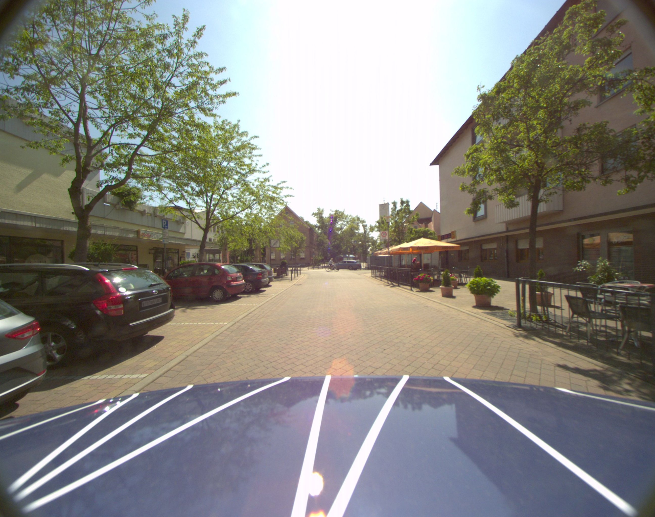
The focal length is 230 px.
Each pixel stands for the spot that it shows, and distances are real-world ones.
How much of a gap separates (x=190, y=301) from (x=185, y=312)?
1307mm

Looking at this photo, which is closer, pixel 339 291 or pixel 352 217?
pixel 339 291

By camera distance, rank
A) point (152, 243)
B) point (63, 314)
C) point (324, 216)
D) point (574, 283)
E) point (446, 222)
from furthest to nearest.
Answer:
1. point (324, 216)
2. point (446, 222)
3. point (152, 243)
4. point (574, 283)
5. point (63, 314)

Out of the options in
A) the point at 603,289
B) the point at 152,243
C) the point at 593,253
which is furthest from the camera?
the point at 152,243

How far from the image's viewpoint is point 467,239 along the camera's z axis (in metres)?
18.3

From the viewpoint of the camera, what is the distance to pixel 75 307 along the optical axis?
344 centimetres

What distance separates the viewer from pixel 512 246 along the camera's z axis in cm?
1408

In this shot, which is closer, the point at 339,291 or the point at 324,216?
the point at 339,291

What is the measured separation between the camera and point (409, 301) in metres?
8.63

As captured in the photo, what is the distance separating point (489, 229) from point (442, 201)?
9283 millimetres

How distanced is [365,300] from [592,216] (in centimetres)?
992

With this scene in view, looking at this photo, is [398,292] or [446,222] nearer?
[398,292]

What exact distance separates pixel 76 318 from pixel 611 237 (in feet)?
57.8

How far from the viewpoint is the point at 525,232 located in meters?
13.0

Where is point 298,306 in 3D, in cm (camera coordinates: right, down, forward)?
(-109, 167, 840)

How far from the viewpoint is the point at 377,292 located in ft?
36.7

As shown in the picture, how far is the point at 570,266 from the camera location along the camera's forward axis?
34.0ft

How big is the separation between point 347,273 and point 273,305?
17.1 meters

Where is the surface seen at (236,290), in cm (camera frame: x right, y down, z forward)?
(-363, 115, 903)

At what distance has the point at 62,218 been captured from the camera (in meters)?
11.1

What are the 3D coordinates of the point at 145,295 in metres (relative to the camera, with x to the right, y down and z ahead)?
(-3.28, 0.61, 4.12)

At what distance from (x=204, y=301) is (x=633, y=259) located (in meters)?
16.1

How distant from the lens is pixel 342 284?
586 inches
